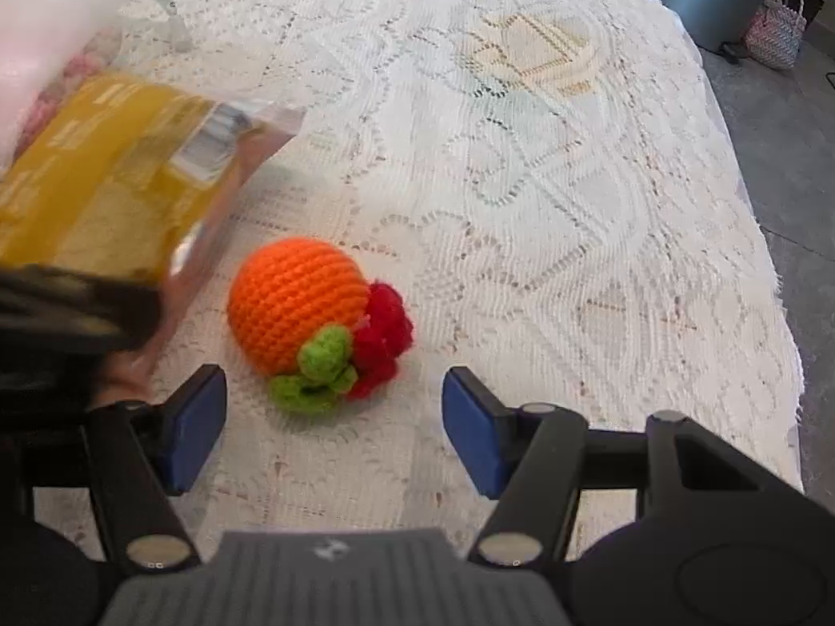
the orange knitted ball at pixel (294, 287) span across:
4 cm
